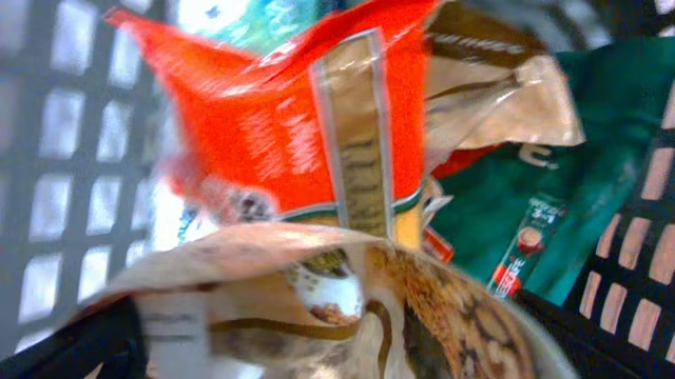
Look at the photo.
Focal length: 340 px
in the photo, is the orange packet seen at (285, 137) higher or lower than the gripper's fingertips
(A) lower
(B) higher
B

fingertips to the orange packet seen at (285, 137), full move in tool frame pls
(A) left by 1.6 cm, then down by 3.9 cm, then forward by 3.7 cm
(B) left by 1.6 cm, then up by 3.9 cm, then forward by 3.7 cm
B

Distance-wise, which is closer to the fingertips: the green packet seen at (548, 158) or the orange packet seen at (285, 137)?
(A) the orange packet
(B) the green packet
A

